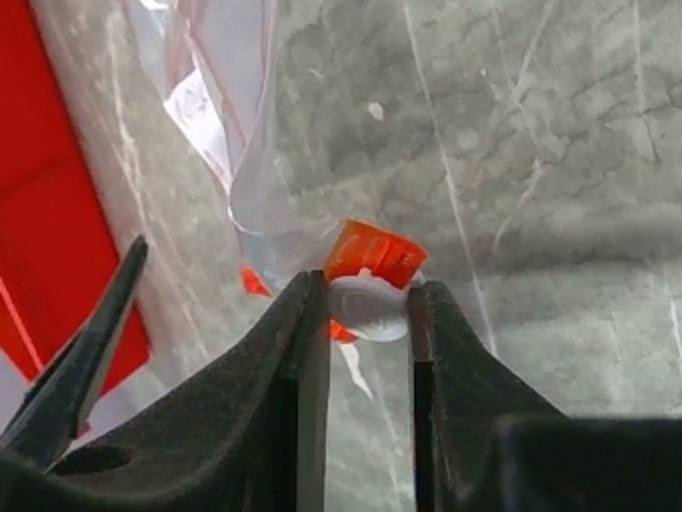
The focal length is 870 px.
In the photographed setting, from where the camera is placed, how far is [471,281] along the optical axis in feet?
0.936

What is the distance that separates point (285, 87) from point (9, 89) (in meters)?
0.241

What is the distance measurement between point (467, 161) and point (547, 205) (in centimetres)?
3.0

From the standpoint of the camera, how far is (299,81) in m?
0.303

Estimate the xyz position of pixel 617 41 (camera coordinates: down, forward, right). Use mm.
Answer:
(-48, 187, 62)

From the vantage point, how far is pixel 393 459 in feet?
1.377

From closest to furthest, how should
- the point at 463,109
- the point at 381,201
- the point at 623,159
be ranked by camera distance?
1. the point at 623,159
2. the point at 463,109
3. the point at 381,201

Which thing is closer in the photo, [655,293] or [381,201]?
[655,293]

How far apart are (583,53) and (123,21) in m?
0.258

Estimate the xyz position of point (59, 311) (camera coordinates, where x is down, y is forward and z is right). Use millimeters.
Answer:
(34, 578, -180)

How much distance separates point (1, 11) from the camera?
1.529ft

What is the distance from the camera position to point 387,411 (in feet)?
1.299

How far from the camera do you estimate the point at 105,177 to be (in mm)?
541

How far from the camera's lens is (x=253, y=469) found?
7.8 centimetres

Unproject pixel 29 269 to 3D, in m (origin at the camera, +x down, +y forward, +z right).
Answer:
(0.007, 0.544, -0.188)

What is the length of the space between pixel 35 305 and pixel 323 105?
1.071 ft

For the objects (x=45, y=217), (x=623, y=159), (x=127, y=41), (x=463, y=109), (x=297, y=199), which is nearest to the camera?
(x=623, y=159)

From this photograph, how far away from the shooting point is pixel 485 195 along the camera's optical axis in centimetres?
25.5

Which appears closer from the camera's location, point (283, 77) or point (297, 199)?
point (283, 77)

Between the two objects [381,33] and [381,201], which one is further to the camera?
[381,201]

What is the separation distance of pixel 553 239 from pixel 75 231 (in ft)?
1.289

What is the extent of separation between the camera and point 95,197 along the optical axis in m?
0.567

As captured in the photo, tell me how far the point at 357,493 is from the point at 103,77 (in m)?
0.260
